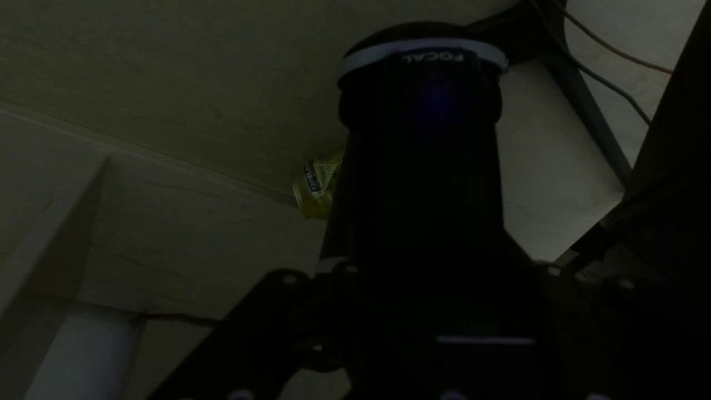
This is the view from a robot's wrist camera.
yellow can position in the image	(318, 186)
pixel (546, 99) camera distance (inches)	17.0
